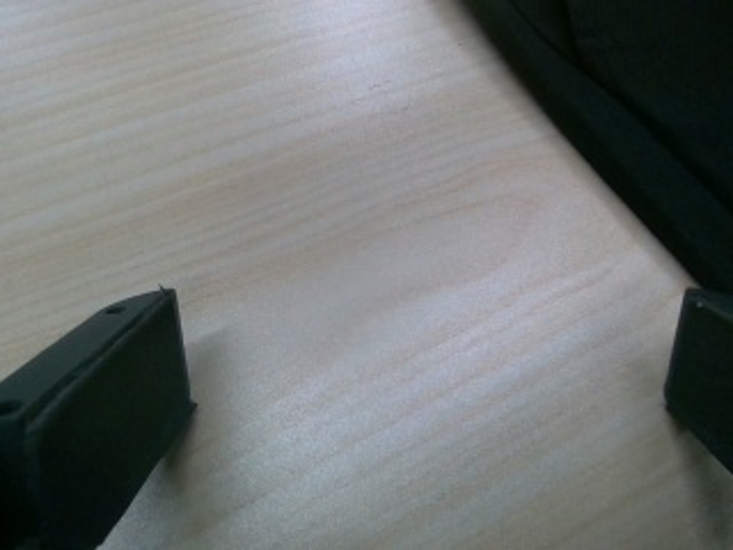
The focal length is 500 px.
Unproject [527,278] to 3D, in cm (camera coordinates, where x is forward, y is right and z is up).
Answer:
(11.5, 3.8, -0.1)

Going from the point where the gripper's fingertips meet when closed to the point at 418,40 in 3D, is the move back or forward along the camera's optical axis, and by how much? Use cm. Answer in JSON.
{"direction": "forward", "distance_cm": 4.2}

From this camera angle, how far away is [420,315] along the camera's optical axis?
0.111 m

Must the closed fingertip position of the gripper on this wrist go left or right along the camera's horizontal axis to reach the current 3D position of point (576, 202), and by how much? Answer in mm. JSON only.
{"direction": "right", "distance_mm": 42}

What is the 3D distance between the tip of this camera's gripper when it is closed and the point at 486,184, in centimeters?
3.8

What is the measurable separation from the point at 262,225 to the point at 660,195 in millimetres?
103

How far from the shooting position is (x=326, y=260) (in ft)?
0.383

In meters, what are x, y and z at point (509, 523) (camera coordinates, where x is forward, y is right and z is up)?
(0.094, 0.027, -0.047)

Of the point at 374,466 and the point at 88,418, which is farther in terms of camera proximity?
the point at 374,466

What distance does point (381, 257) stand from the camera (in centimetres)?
11.8

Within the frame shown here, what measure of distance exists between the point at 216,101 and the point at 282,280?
6.0 cm

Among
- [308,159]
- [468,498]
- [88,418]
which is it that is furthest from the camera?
[308,159]

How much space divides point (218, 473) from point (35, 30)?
5.85 inches

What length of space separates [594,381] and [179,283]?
0.313 feet

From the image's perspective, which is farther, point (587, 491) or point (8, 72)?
point (8, 72)

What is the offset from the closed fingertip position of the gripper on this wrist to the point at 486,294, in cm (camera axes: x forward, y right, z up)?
(0.1, 1.5, 0.2)

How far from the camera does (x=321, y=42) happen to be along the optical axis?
15.2cm

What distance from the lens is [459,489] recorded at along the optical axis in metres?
0.096

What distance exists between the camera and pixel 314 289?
113mm

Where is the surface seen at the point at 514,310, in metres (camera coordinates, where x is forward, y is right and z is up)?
(0.112, 0.033, -0.008)

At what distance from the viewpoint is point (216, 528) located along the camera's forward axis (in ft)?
0.309

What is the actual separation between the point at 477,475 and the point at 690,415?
0.131 feet

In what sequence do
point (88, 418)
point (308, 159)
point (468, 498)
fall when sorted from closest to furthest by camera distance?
point (88, 418), point (468, 498), point (308, 159)

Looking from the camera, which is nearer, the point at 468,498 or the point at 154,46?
the point at 468,498

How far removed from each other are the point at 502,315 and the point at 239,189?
0.235 ft

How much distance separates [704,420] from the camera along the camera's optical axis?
80mm

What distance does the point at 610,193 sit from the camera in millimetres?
132
